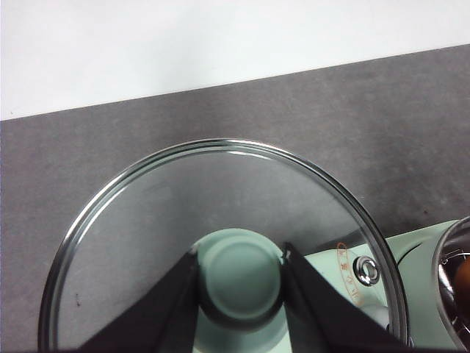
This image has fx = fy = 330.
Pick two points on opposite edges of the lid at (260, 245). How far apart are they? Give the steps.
Physical span ≈ 14.8 cm
Edges: (61, 245), (385, 245)
Span in the image = 385 - 61 = 324 px
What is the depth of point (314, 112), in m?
0.532
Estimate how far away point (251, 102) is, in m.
0.535
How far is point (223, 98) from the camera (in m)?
0.537
